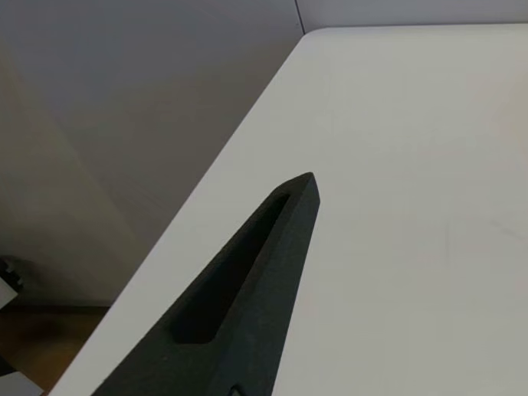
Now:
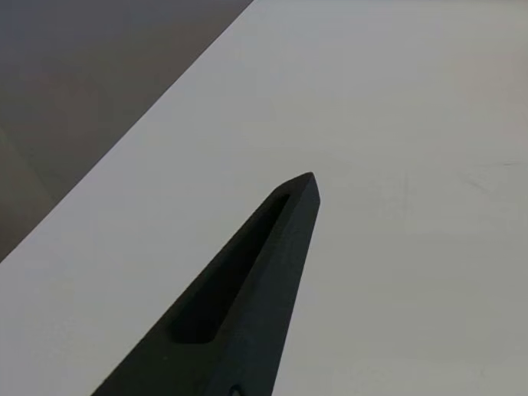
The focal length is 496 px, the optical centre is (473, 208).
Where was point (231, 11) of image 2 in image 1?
[279, 48]
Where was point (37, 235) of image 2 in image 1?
[132, 291]
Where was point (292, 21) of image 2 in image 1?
[336, 62]
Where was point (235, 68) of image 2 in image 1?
[288, 115]
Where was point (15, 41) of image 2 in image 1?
[91, 83]
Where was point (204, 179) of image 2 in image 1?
hidden
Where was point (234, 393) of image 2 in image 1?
on the gripper
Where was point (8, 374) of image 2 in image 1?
out of view
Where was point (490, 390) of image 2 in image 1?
out of view
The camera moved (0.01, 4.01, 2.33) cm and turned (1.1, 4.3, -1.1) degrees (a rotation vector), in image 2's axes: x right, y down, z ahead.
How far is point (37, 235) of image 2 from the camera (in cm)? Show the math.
Same point in image 1: (132, 291)
Lens distortion: too large to triangulate
Estimated depth ≈ 27.5 cm
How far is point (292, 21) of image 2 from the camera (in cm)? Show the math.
Same point in image 1: (336, 62)
Lens distortion: small
Corrected for the turn = (336, 62) rotated by (-1.1, -4.3, 1.1) degrees = (299, 66)
Disparity in y = 66 - 21 = 45 px
Pixels from centre = 66 - 208 = -142 px
Depth = (focal length × move down - pixels from centre × move ahead) / disparity = (496 × 4.01 - (-142) × 2.33) / 45 = (1988.96 - (-330.86)) / 45 = 2319.82 / 45 = 51.6 cm
